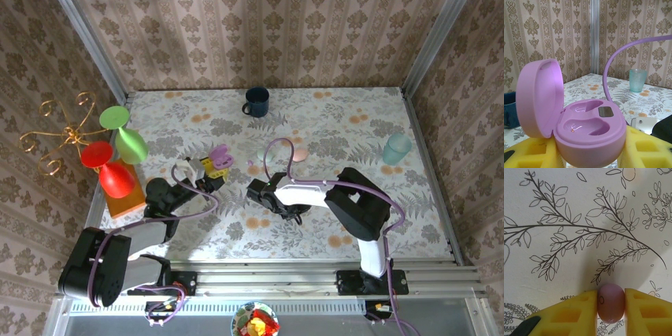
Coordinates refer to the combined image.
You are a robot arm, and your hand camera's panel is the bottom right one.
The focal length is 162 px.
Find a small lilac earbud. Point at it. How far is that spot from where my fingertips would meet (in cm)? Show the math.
Where the fingertips would meet: pixel (610, 298), depth: about 9.3 cm
Small lilac earbud: pixel (611, 302), depth: about 8.4 cm
Forward = object depth - fingertip depth = 8.4 - 9.3 = -0.9 cm
Right of the fingertips: about 0.0 cm
Down from the fingertips: about -0.1 cm
Total distance = sqrt(forward^2 + right^2 + down^2) = sqrt((-0.9)^2 + 0.0^2 + (-0.1)^2) = 0.9 cm
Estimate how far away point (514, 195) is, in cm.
6.2
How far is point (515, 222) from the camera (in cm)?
6.4
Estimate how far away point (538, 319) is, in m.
0.062
